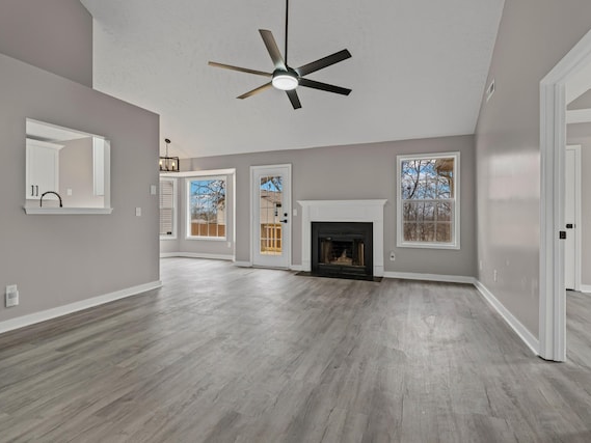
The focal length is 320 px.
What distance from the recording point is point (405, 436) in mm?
1530

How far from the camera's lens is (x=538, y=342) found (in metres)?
2.41

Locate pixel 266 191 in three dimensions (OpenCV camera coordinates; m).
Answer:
(-0.60, -0.63, 6.66)

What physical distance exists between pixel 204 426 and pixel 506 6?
4.42 metres

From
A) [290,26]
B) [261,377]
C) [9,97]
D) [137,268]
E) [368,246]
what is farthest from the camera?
[368,246]

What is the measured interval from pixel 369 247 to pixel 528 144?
10.6ft

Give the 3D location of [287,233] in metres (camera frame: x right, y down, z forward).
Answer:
(-0.16, 0.25, 6.43)

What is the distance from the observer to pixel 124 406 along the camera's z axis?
5.90 ft

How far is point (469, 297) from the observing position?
13.7 ft

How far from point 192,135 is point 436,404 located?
6239 mm

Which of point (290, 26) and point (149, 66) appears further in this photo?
point (149, 66)

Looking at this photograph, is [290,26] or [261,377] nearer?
[261,377]

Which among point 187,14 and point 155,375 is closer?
point 155,375

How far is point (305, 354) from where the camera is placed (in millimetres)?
2465

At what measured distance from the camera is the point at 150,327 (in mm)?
3062

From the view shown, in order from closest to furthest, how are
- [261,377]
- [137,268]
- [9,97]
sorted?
[261,377], [9,97], [137,268]

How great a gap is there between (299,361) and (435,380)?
3.06ft

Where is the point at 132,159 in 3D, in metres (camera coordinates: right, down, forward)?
(-2.19, -0.84, 4.35)

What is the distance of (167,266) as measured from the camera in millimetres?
6771

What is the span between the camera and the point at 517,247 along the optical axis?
292 centimetres

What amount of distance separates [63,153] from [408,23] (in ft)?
15.1

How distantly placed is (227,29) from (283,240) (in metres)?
3.78

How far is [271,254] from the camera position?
21.6 feet
